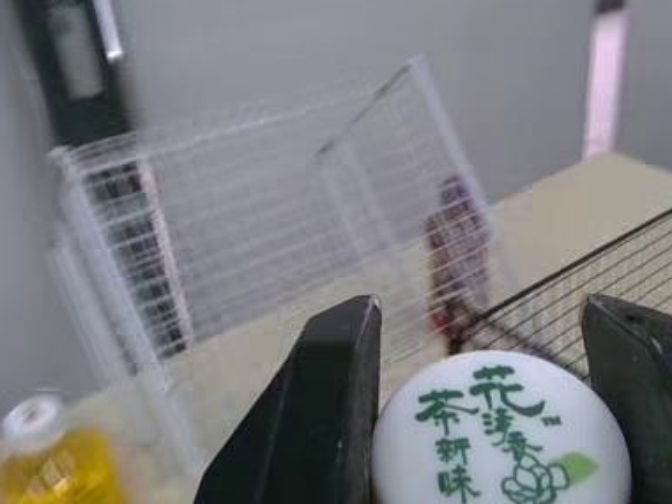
What's the distance from my viewpoint to the surface at (595, 354), in mm?
88mm

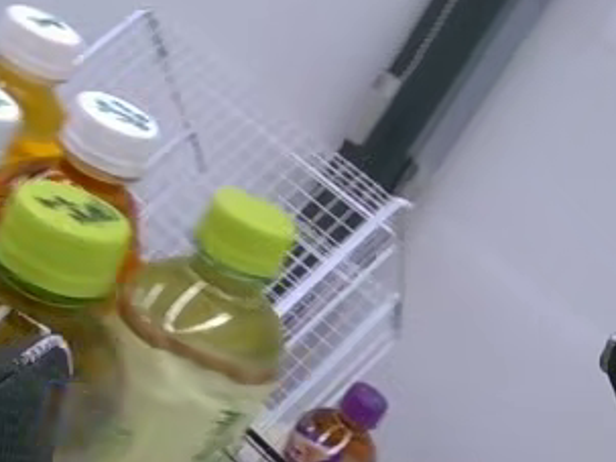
What's the distance from my viewpoint to the surface at (196, 332), in mm?
236mm

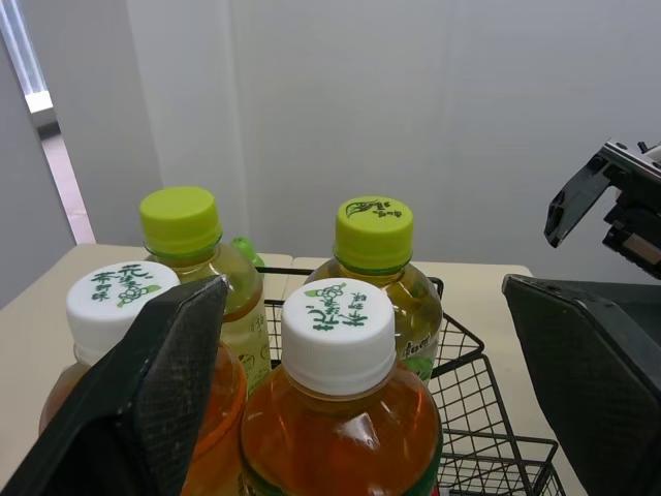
What's the distance from my viewpoint to the surface at (368, 297), in mm?
113mm

